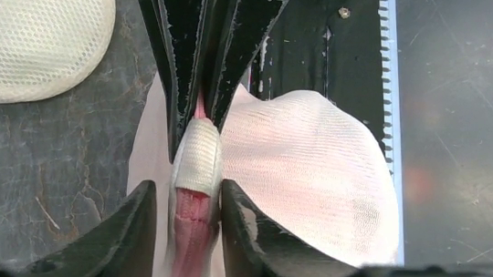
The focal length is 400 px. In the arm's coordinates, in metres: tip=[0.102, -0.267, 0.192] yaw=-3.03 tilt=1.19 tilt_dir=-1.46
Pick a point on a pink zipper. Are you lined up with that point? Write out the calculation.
Pink zipper: pixel (192, 230)
Spot straight below the gripper: (187, 188)
Gap right in the picture ~ 0.001 m
Gap up in the picture ~ -0.016 m
Picture right, in the arm's axes = (cos(yaw), sin(yaw)) = (cos(-3.03), sin(-3.03)) = (-0.994, -0.111)
Picture up, in the arm's axes = (-sin(yaw), cos(yaw)) = (0.111, -0.994)
Move = gap right * picture right + gap up * picture up = 0.001 * (-0.994, -0.111) + (-0.016) * (0.111, -0.994) = (-0.003, 0.016) m
Target = tip + move = (0.102, -0.267) + (-0.003, 0.016) = (0.099, -0.251) m
Distance to move = sqrt((-0.003)**2 + 0.016**2) = 0.016 m
Lined up (within 0.02 m)? 0.016 < 0.02, so yes
